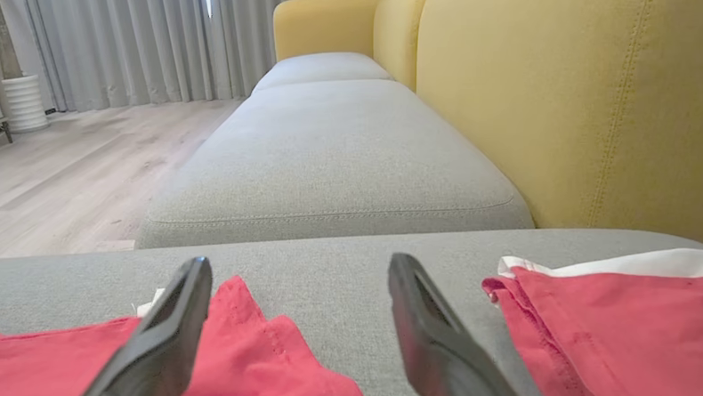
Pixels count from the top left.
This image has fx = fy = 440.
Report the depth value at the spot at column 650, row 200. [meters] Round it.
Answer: Approx. 0.55 meters.
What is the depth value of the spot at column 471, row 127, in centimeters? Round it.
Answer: Approx. 96 centimeters.
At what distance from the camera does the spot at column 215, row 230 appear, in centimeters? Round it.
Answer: Approx. 58 centimeters.
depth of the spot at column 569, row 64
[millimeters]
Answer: Approx. 593 millimeters.
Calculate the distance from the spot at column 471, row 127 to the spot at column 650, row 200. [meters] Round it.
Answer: Approx. 0.44 meters.
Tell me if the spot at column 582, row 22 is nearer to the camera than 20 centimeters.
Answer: No.
